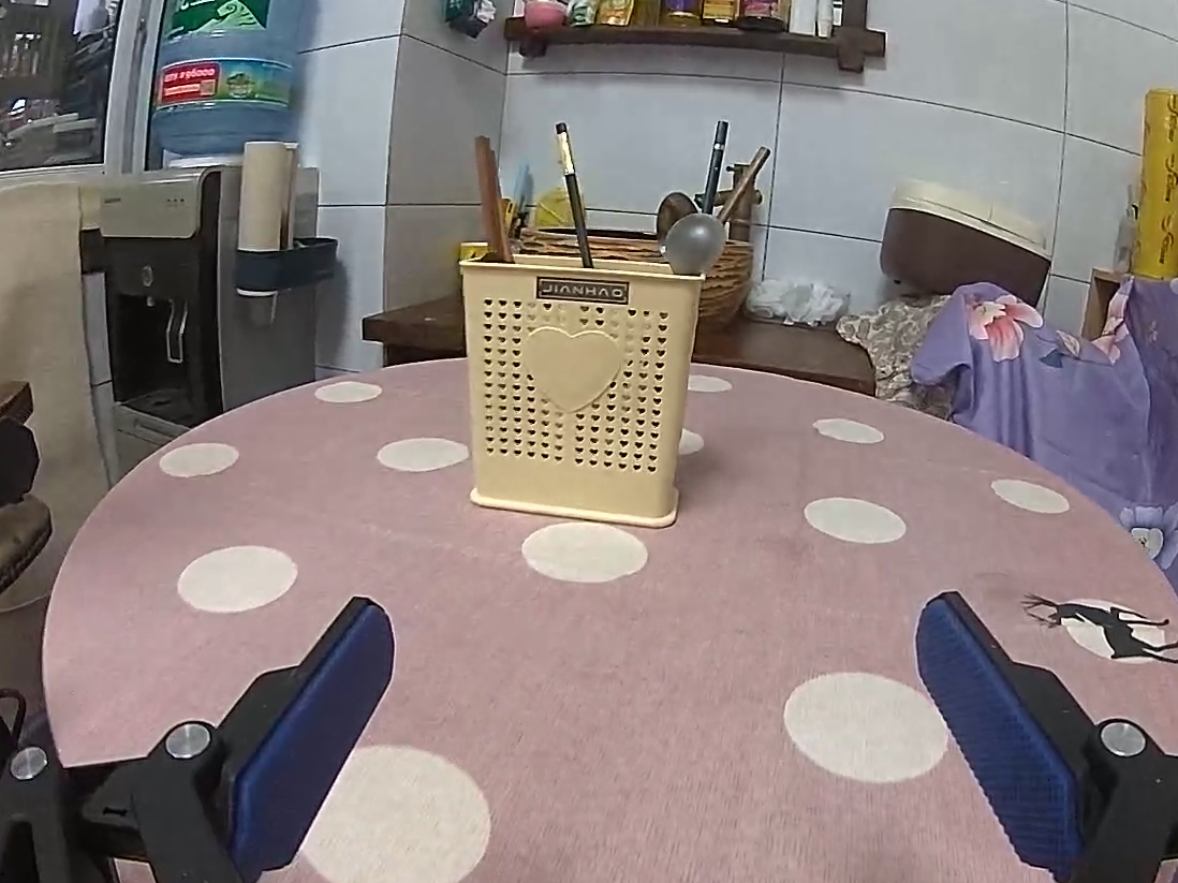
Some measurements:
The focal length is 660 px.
how wide would u say the holder at (577, 357) is
Report lengths in cm. Answer: 13.1 centimeters
I'd like the distance from the camera to the holder at (577, 357). Report lengths in cm. Answer: 37.7 centimeters
